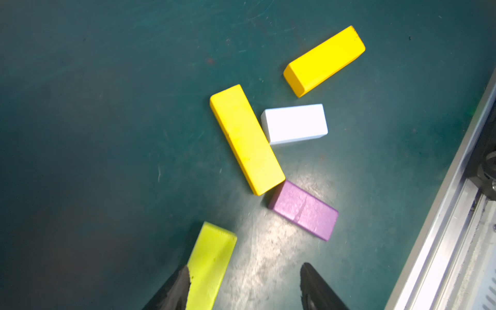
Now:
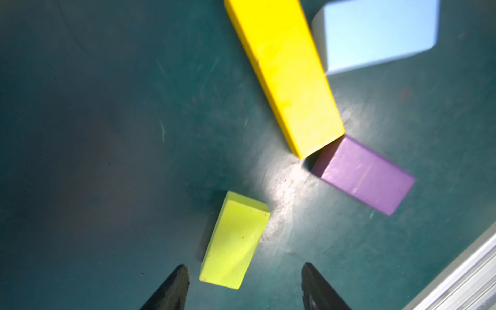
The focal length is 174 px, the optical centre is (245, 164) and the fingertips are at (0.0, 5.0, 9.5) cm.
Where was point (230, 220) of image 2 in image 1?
[205, 244]
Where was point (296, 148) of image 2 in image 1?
[254, 188]
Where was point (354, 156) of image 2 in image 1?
[294, 194]
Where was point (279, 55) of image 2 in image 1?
[241, 131]
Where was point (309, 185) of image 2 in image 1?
[267, 219]
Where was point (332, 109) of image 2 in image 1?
[275, 163]
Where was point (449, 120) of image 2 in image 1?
[353, 175]
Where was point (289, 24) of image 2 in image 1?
[246, 117]
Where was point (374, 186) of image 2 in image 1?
[312, 217]
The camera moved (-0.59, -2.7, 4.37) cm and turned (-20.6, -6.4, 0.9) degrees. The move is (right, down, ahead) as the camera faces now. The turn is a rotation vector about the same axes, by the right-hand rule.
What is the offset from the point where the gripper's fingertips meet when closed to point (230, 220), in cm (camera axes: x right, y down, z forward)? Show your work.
Match in image 1: (205, 244)
Lens distortion: small
With the camera's turn undone = (205, 244) rotated by (20.6, 6.4, -0.9) degrees = (228, 176)
Disparity in y = 176 - 220 = -44 px
Pixels from centre = 176 - 164 = 12 px
Depth = (focal length * move down - pixels from centre * move ahead) / disparity = (174 * (-2.7) - 12 * 4.37) / (-44) = (-469.8 - 52.44) / (-44) = -522.24 / (-44) = 11.9 cm
Right of the camera: about -1.0 cm
Down from the camera: about 3.6 cm
Offset = (right, down, depth) - fingertips = (-1.0, 3.6, 11.9) - (0.0, 5.0, 9.5) = (-1.0, -1.4, 2.4) cm
Is that point where the fingertips would close? no
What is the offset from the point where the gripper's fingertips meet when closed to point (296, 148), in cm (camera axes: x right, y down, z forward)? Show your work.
Match in image 1: (254, 188)
Lens distortion: small, but non-square pixels can throw off triangulation
Depth: about 10.6 cm
Right of the camera = (x - centre x) * depth / focal length = (296 - 245) * 10.6 / 174 = 3.1 cm
Down from the camera = (y - centre y) * depth / focal length = (148 - 164) * 10.6 / 174 = -1.0 cm
Offset = (right, down, depth) - fingertips = (3.1, -1.0, 10.6) - (0.0, 5.0, 9.5) = (3.1, -6.0, 1.1) cm
Is that point where the fingertips would close? no
